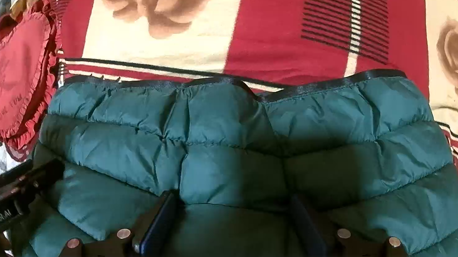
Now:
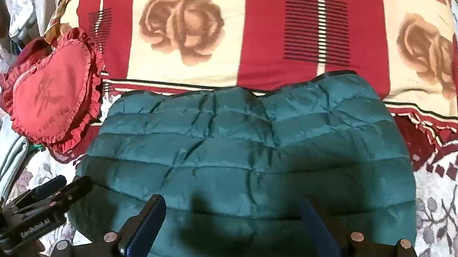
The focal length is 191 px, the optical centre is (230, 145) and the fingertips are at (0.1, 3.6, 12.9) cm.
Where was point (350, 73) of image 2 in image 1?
[402, 76]
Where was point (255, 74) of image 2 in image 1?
[254, 56]
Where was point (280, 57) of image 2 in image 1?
[294, 35]
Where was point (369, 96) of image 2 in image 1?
[427, 117]
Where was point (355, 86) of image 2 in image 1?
[412, 99]
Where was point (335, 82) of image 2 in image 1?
[386, 88]
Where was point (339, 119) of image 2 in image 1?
[396, 160]
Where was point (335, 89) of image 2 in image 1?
[387, 102]
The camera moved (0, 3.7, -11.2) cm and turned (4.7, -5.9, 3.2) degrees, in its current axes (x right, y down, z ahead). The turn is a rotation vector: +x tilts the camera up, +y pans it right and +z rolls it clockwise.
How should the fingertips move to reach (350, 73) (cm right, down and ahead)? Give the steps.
In image 1: (402, 76)
Lens distortion: too large to triangulate
Depth ≈ 21.3 cm
Right of the camera ≈ 16.6 cm
Down from the camera ≈ -10.0 cm
Offset = (right, down, depth) - fingertips = (16.6, -10.0, 21.3) - (0.1, 3.6, 12.9) = (16.5, -13.6, 8.4) cm
Between the fingers? no
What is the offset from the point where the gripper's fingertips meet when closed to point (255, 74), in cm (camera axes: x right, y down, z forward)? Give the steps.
In image 1: (254, 56)
Lens distortion: small
Without the rotation = (254, 56) rotated by (-4.7, 5.9, -3.2) degrees = (269, 71)
Parallax in x = 269 - 255 = 14 px
Pixels from centre = 269 - 230 = 39 px
Depth = (focal length × move right - pixels from centre × move ahead) / parallax = (191 × 0 - 39 × (-11.2)) / 14 = (0 - (-436.8)) / 14 = 436.8 / 14 = 31.2 cm
Right of the camera ≈ 4.2 cm
Down from the camera ≈ -12.3 cm
Offset = (right, down, depth) - fingertips = (4.2, -12.3, 31.2) - (0.1, 3.6, 12.9) = (4.1, -15.9, 18.3) cm
Between the fingers? no
